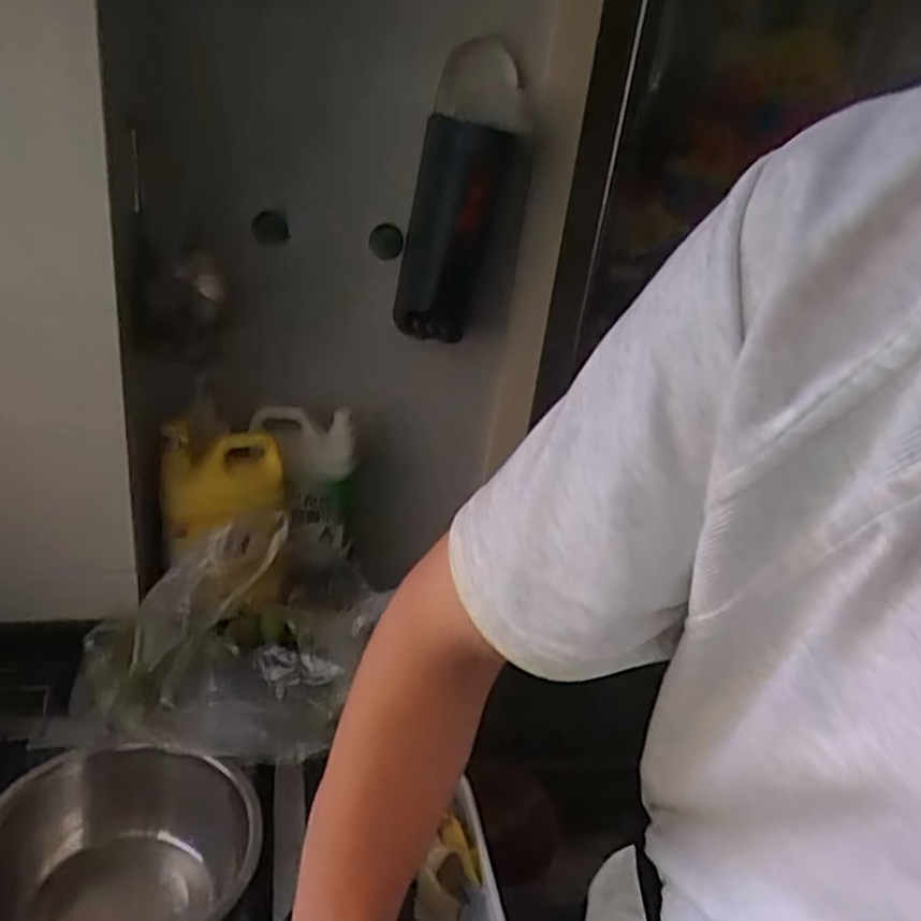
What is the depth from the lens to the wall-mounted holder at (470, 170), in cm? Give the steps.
Edge pixels: (503, 38), (414, 338)
Real span across the view ≈ 38.2 cm
Span in the image = sqrt((503 - 414)^2 + (338 - 38)^2) = 313 px
Focal length ≈ 740 px
Depth = focal length * real span / span in the image = 740 * 38.2 / 313 = 90.3 cm
